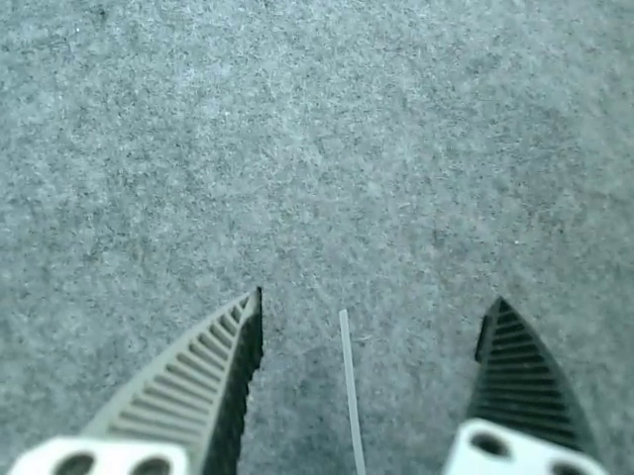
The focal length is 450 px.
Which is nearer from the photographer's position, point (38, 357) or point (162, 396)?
point (162, 396)

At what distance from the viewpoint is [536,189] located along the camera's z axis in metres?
0.200

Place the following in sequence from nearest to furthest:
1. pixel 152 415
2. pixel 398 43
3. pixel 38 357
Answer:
pixel 152 415 < pixel 38 357 < pixel 398 43

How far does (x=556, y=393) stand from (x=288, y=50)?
0.181 meters

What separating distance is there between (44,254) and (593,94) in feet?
0.839

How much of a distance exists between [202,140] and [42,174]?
2.58 inches

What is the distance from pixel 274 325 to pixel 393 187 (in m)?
0.078

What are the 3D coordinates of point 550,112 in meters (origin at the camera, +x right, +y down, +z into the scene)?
(0.111, -0.061, 0.213)

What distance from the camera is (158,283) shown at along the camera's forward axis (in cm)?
17.5

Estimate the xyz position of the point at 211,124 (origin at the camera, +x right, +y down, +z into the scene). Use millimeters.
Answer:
(-46, -51, 196)

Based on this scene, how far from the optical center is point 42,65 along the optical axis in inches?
7.71

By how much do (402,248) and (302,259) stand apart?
0.042 meters

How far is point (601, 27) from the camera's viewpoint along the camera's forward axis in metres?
0.231

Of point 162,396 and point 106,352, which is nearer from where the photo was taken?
point 162,396

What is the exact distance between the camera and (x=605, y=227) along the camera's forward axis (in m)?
0.196

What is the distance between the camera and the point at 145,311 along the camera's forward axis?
0.171m

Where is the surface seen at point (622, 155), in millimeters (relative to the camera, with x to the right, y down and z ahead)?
(141, -39, 207)

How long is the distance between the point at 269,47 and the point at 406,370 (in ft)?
0.510

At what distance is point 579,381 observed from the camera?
6.84 inches

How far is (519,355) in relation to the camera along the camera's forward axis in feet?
0.322

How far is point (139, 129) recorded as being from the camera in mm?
192

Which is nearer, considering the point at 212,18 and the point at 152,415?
the point at 152,415

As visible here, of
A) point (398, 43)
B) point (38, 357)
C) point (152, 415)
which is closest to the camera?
point (152, 415)
